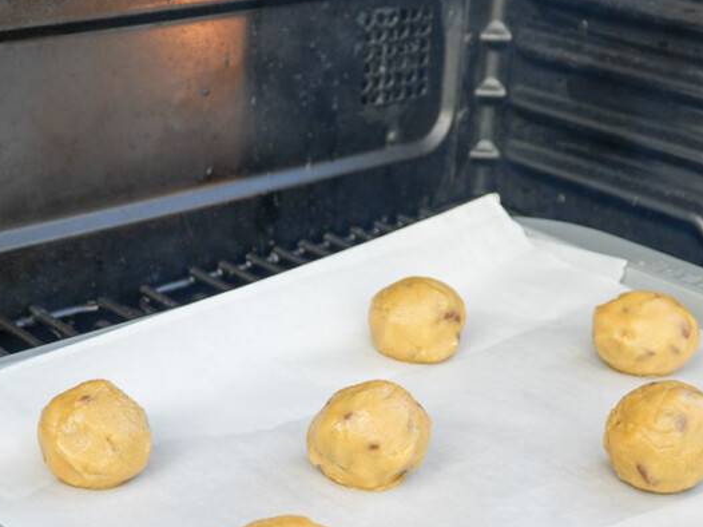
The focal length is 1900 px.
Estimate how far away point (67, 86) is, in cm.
82.4
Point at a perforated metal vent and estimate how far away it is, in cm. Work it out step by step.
Pixel: (397, 54)
Edges: (388, 103), (405, 7)
Span in pixels = sqrt((405 - 388)**2 + (103 - 7)**2) = 97 px
True span ~ 4.8 cm
Distance from the camera = focal length * true span / span in pixels = 1900 * 4.8 / 97 = 94.0 cm
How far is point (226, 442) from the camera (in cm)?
74.7
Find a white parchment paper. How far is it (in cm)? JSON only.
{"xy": [444, 526], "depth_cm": 69.2}
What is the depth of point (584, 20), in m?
0.92
